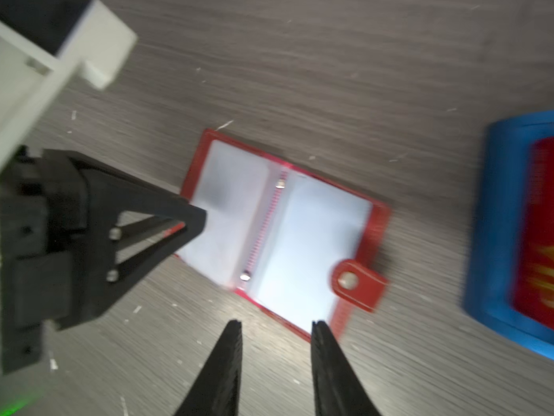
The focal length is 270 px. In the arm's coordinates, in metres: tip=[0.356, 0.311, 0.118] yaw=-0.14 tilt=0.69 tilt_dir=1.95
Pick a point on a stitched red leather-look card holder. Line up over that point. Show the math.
Stitched red leather-look card holder: pixel (287, 244)
Spot straight below the gripper: (329, 275)
Error right in the image ≈ -0.030 m
Error up in the image ≈ 0.018 m
Image right, in the arm's axes = (cos(yaw), sin(yaw)) = (cos(-0.14), sin(-0.14)) = (0.990, -0.140)
Image up, in the arm's axes = (-sin(yaw), cos(yaw)) = (0.140, 0.990)
Move = error right * image right + error up * image up = -0.030 * (0.990, -0.140) + 0.018 * (0.140, 0.990) = (-0.027, 0.022) m
New position = tip + move = (0.356, 0.311) + (-0.027, 0.022) = (0.329, 0.333) m
Distance to move = sqrt((-0.027)^2 + 0.022^2) = 0.035 m
Lined up already (within 0.02 m)? 0.035 >= 0.02, so no
